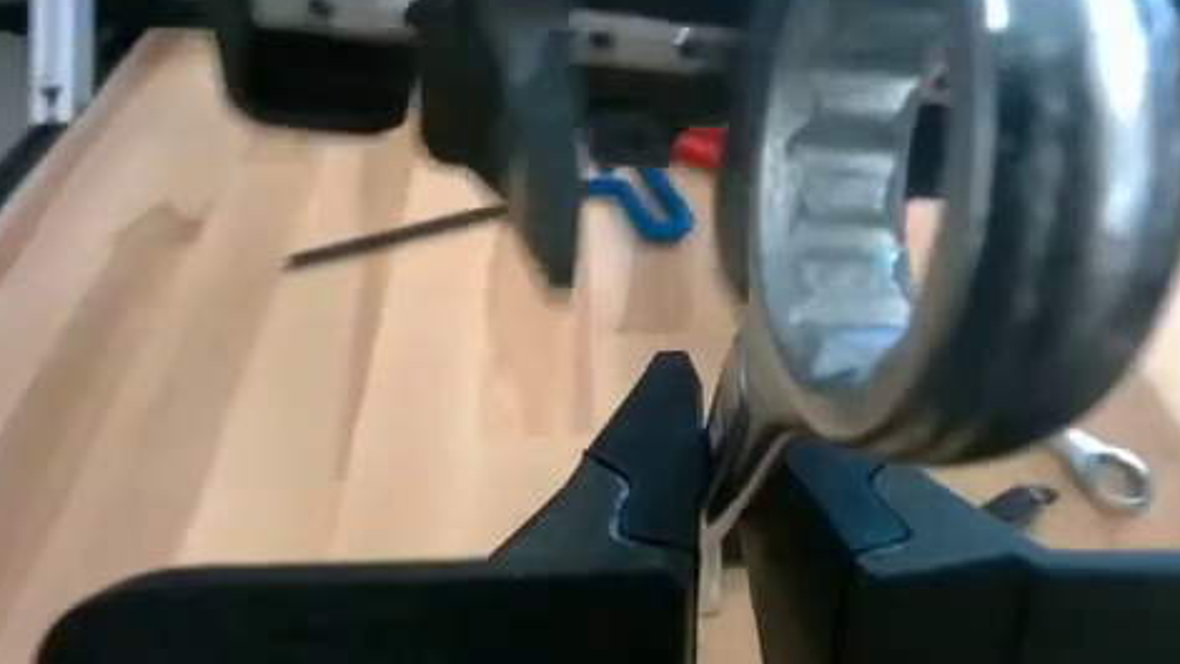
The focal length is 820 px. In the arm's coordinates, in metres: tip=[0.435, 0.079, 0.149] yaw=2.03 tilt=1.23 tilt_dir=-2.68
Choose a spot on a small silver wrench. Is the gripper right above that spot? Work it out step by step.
Small silver wrench: at (1111, 472)
Spot straight below the gripper: below the image
Error right in the image ~ 0.153 m
Error up in the image ~ 0.100 m
Image right, in the arm's axes = (cos(yaw), sin(yaw)) = (cos(2.03), sin(2.03)) = (-0.443, 0.896)
Image up, in the arm's axes = (-sin(yaw), cos(yaw)) = (-0.896, -0.443)
Move = error right * image right + error up * image up = 0.153 * (-0.443, 0.896) + 0.100 * (-0.896, -0.443) = (-0.157, 0.093) m
Target = tip + move = (0.435, 0.079) + (-0.157, 0.093) = (0.278, 0.172) m
Distance to move = sqrt((-0.157)**2 + 0.093**2) = 0.182 m
Lined up (within 0.02 m)? 0.182 >= 0.02, so no
